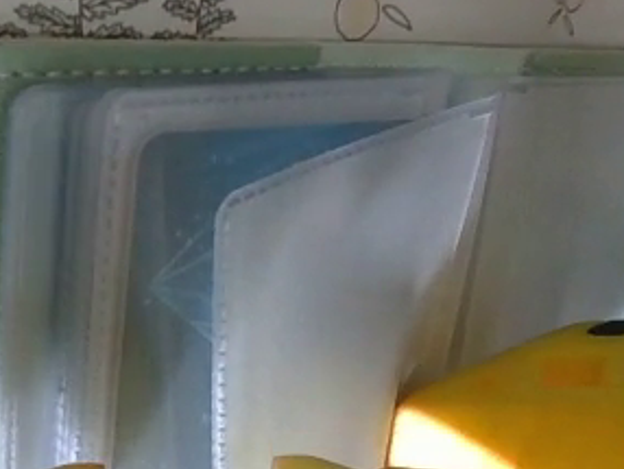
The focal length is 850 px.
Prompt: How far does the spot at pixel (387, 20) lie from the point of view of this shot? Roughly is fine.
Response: Looks like 13 cm.

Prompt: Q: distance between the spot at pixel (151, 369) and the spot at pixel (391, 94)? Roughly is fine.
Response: My estimate is 5 cm.

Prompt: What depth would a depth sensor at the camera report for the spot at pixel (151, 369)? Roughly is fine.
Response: Maybe 11 cm.

